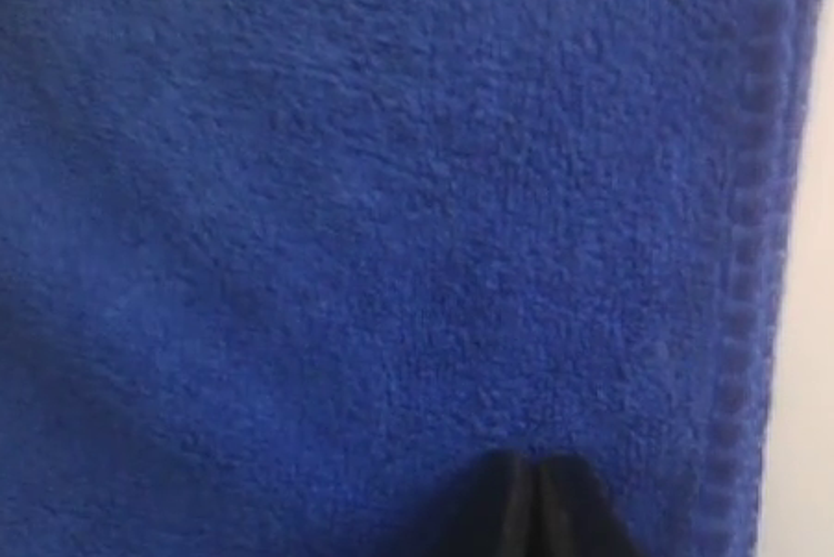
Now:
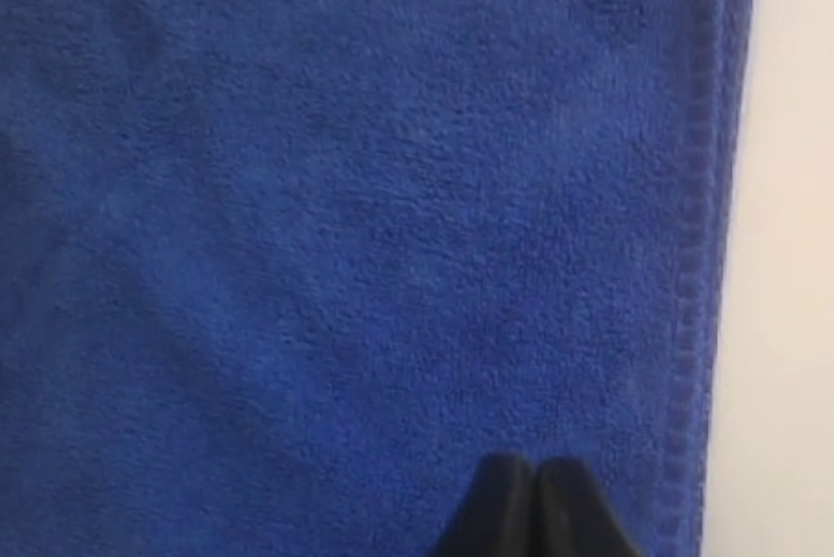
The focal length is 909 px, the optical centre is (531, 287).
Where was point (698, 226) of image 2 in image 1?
[764, 118]
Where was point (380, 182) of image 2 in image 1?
[281, 40]
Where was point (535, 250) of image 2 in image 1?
[520, 152]
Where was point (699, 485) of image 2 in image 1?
[755, 483]
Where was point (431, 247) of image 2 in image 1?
[364, 143]
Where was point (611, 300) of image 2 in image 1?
[631, 229]
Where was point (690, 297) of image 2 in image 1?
[750, 223]
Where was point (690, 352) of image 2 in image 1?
[748, 304]
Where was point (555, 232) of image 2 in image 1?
[551, 124]
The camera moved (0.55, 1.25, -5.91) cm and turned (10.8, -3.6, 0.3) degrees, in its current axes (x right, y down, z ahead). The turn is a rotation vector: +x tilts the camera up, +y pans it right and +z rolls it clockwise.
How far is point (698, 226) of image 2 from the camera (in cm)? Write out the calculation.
Same point in image 1: (764, 118)
Lens distortion: small
Without the rotation = (764, 118) rotated by (-10.8, 3.6, -0.3) degrees = (821, 288)
Parallax in x = 821 - 698 = 123 px
Pixels from centre = 821 - 531 = 290 px
Depth = (focal length · move right - pixels from centre · move ahead) / parallax = (909 · 0.55 - 290 · (-5.91)) / 123 = (499.95 - (-1713.9)) / 123 = 2213.85 / 123 = 18.0 cm
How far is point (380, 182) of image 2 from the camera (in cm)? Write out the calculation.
Same point in image 1: (281, 40)
Lens distortion: small
Without the rotation = (281, 40) rotated by (-10.8, 3.6, -0.3) degrees = (348, 220)
Parallax in y = 220 - 182 = 38 px
Pixels from centre = 220 - 287 = -67 px
Depth = (focal length · move down - pixels from centre · move ahead) / parallax = (909 · 1.25 - (-67) · (-5.91)) / 38 = (1136.25 - 395.97) / 38 = 740.28 / 38 = 19.5 cm
